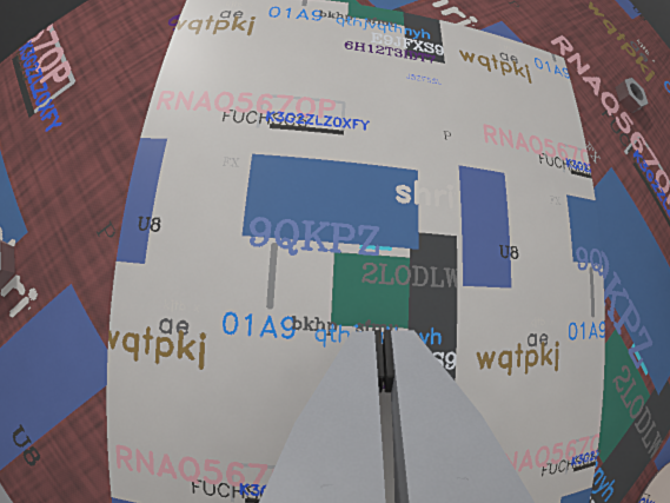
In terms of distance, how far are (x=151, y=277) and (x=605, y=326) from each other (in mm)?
196

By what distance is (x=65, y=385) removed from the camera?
0.115 metres

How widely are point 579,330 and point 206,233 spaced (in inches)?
6.34

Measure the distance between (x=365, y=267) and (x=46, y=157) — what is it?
0.473ft

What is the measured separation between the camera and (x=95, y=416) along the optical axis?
115 mm

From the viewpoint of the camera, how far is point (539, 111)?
0.166 m

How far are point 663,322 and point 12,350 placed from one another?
312 mm

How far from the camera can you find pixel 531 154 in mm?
159

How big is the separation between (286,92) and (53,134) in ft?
0.349

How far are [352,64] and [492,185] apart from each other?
81mm

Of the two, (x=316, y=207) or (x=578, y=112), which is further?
(x=578, y=112)

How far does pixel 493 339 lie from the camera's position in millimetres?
139

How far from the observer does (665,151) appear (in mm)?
179

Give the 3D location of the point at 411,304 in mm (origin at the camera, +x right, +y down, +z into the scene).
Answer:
(28, 19, 138)

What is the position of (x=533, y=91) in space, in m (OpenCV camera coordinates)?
(0.102, -0.083, 0.168)

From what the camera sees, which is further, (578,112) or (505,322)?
(578,112)

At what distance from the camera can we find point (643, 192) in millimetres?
168

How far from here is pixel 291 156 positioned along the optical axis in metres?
0.144

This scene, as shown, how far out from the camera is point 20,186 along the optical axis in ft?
0.416

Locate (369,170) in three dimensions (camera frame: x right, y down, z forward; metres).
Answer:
(0.013, -0.031, 0.146)
